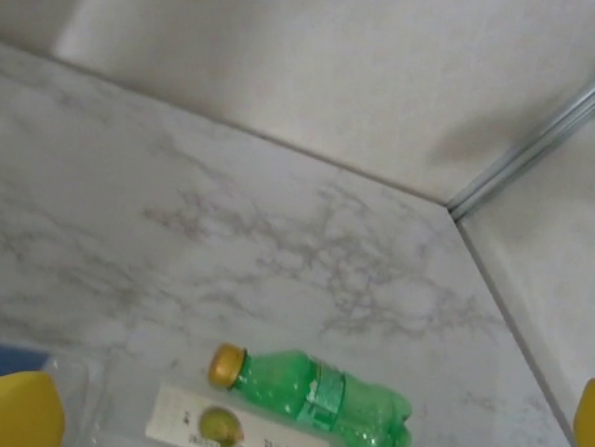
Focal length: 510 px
At what distance from the camera does the spot at pixel (68, 55) appear? Roughly is fine. Tell me briefly.
Answer: It's about 51cm away.
Please tell me the depth of the spot at pixel (505, 273) as seen from the camera. Roughly is fine. Tell me briefly.
Answer: It's 81cm away.
Depth reading at the spot at pixel (100, 272)? Roughly is fine. Tell me briefly.
Answer: Somewhere near 38cm.
The spot at pixel (363, 146) — depth? Roughly is fine. Tell me briefly.
Answer: About 72cm.
What's the straight distance from the spot at pixel (505, 273) over to the spot at pixel (363, 146)? Roughly is fine. Tell me briefly.
Answer: Close to 32cm.
Quick one: depth of the spot at pixel (97, 433)? Roughly is fine. Tell me briefly.
Answer: Around 26cm.
